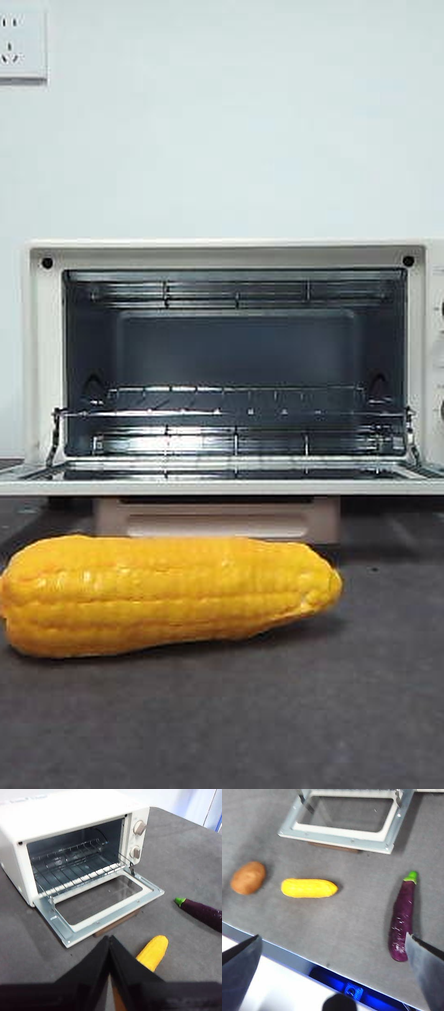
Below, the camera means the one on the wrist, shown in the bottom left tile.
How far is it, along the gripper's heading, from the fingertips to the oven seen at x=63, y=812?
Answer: Looks like 41.4 cm.
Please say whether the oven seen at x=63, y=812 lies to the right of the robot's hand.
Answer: no
